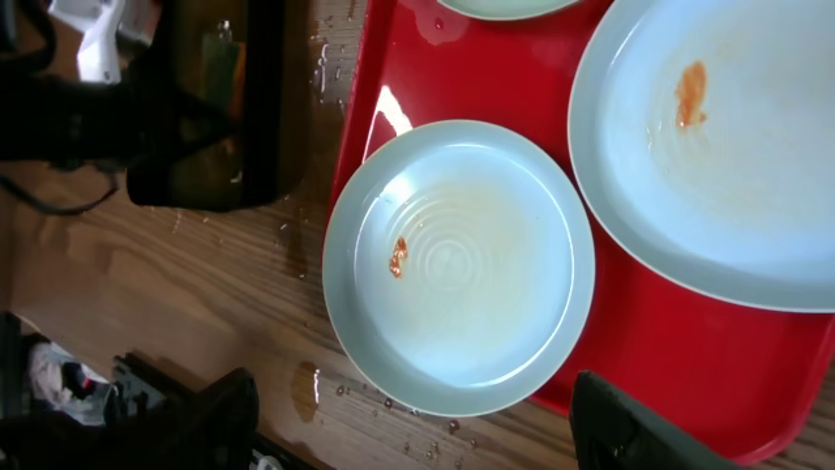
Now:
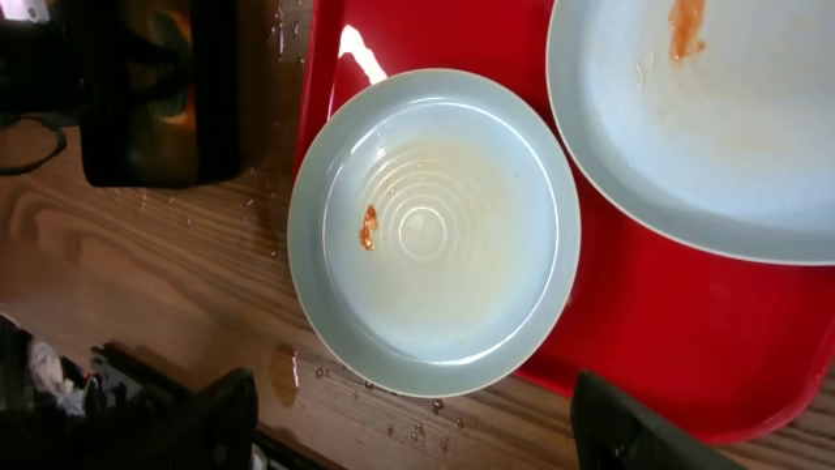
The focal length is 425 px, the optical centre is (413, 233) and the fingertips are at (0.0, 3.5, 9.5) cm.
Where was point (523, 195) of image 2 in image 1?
[543, 235]
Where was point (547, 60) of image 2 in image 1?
[568, 119]
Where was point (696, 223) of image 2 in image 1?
[696, 269]
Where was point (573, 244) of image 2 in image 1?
[587, 282]
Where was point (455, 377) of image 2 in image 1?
[473, 399]
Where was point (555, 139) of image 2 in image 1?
[573, 187]
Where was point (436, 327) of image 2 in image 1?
[456, 351]
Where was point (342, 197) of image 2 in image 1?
[374, 228]
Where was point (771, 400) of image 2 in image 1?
[764, 428]
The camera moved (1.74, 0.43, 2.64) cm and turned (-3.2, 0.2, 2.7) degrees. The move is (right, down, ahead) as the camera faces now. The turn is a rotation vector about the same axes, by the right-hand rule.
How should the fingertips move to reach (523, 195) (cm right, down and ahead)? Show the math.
In image 1: (543, 235)
Lens distortion: small
Corrected for the turn = (543, 235) rotated by (3.2, -0.2, -2.7) degrees = (541, 205)
Parallax in x = 541 − 523 = 18 px
Pixels from centre = 541 − 413 = 128 px
Depth = (focal length × move right − pixels from centre × move ahead) ÷ parallax = (425 × 1.74 − 128 × 2.64) ÷ 18 = (739.5 − 337.92) ÷ 18 = 401.58 ÷ 18 = 22.3 cm
Right of the camera = (x − centre x) × depth ÷ focal length = (523 − 413) × 22.3 ÷ 425 = 5.8 cm
Down from the camera = (y − centre y) × depth ÷ focal length = (195 − 233) × 22.3 ÷ 425 = -2.0 cm
From the fingertips = (right, down, depth) − fingertips = (5.8, -2.0, 22.3) − (0.0, 3.5, 9.5) = (5.8, -5.5, 12.8) cm
Is that point where the fingertips would close? no
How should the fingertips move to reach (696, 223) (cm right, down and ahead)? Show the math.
In image 1: (696, 269)
Lens distortion: small
Corrected for the turn = (696, 269) rotated by (3.2, -0.2, -2.7) degrees = (694, 232)
Parallax in y = 232 − 223 = 9 px, too small to triangulate
Depth ≈ 18.9 cm
Right of the camera = (x − centre x) × depth ÷ focal length = (696 − 413) × 18.9 ÷ 425 = 12.6 cm
Down from the camera = (y − centre y) × depth ÷ focal length = (223 − 233) × 18.9 ÷ 425 = -0.4 cm
From the fingertips = (right, down, depth) − fingertips = (12.6, -0.4, 18.9) − (0.0, 3.5, 9.5) = (12.6, -3.9, 9.4) cm
Is that point where the fingertips would close? no
